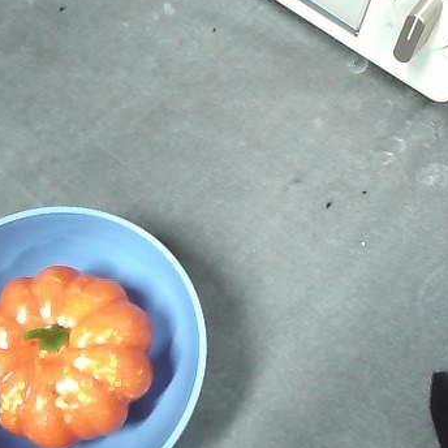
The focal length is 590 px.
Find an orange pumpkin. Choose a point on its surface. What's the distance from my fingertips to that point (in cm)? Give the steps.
Where the fingertips would meet: pixel (218, 393), depth ≈ 12.3 cm
Orange pumpkin: pixel (63, 344), depth ≈ 25.5 cm
Ahead = object depth − fingertip depth = 25.5 − 12.3 = 13.2 cm
Right of the fingertips ≈ -6.6 cm
Down from the fingertips ≈ 1.0 cm
Distance = √(ahead² + right² + down²) = √(13.2² + (-6.6)² + 1.0²) = 14.8 cm
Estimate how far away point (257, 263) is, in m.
0.33
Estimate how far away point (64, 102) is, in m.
0.36
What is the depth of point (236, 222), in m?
0.34
